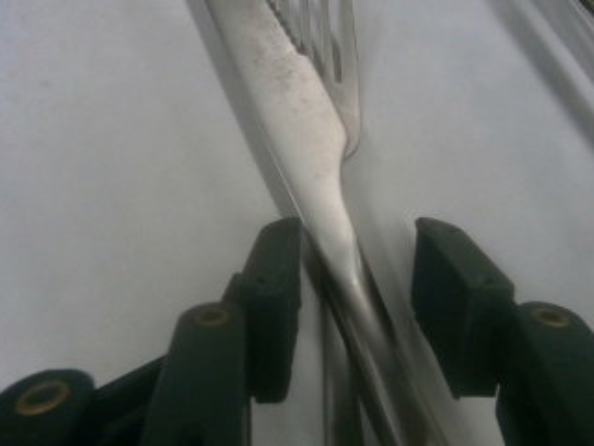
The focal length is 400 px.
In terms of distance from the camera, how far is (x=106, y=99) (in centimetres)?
12.7

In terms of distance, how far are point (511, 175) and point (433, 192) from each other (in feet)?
0.077

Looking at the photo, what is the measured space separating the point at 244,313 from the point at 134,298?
59 millimetres

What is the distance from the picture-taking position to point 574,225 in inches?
4.29

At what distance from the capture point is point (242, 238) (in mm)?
115

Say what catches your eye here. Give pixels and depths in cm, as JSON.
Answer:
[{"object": "knife", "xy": [296, 121], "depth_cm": 10.6}, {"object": "fork", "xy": [338, 56], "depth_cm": 12.3}, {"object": "white desk", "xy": [69, 140], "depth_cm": 12.5}]

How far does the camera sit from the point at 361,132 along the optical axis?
4.67 inches

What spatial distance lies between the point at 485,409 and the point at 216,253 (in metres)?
0.083

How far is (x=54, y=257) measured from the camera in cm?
11.8

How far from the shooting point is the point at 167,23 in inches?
5.13

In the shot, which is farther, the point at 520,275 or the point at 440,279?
the point at 520,275

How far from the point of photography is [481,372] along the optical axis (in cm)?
7.0

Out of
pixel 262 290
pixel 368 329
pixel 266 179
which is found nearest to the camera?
pixel 262 290

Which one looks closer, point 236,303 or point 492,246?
point 236,303

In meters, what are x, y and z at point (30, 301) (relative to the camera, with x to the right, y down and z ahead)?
(-0.074, 0.022, 0.116)

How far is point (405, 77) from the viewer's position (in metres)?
0.121

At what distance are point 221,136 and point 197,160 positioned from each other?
10mm

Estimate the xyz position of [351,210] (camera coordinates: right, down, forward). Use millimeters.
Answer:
(16, -3, 115)
